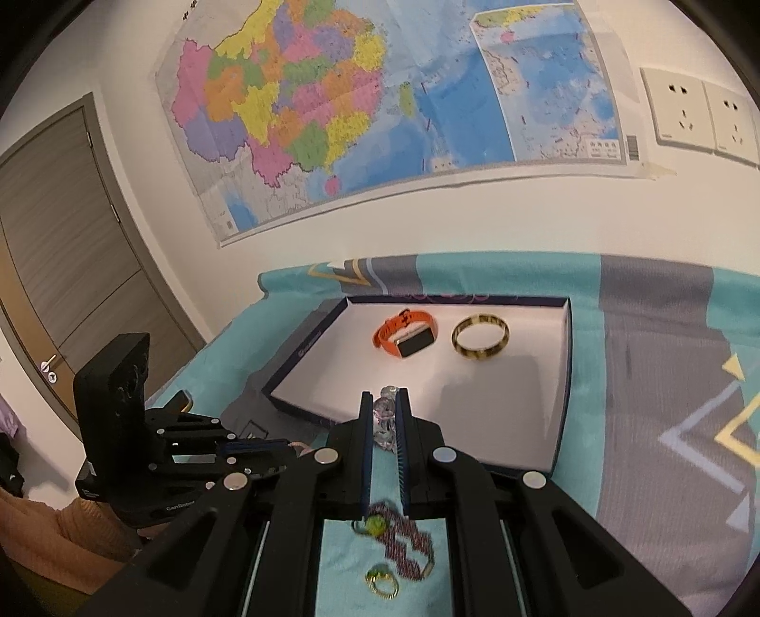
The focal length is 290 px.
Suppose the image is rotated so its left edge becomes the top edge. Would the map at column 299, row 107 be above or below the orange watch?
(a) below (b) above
b
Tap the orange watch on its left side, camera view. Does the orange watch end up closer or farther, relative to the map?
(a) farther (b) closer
a
